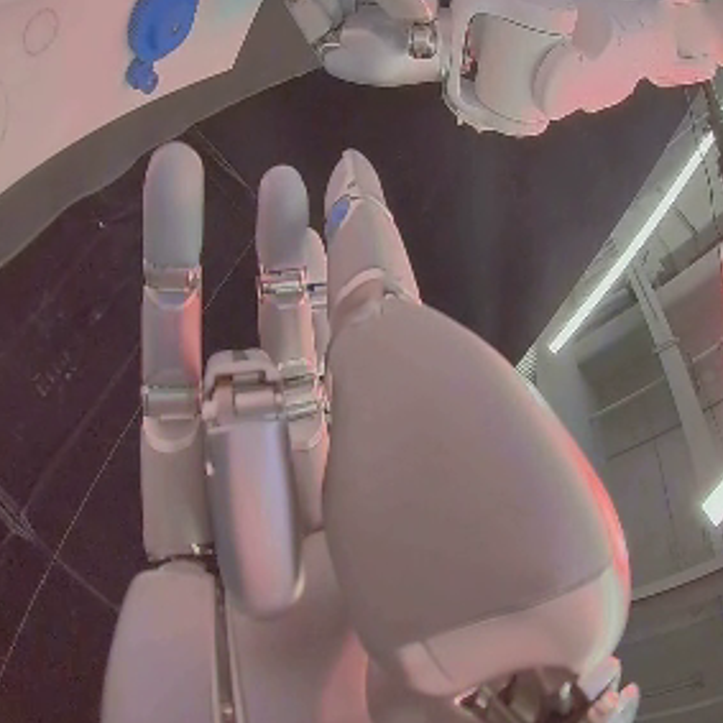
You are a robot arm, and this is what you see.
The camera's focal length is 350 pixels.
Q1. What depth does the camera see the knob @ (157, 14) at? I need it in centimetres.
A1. ~16.5 centimetres

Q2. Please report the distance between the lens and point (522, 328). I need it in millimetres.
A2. ~1358 millimetres

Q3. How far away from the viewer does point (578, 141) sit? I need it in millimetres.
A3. ~968 millimetres

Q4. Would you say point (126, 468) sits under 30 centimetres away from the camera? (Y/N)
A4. N

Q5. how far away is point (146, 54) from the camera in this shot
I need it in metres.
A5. ~0.187 metres

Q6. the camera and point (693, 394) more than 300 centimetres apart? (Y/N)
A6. N

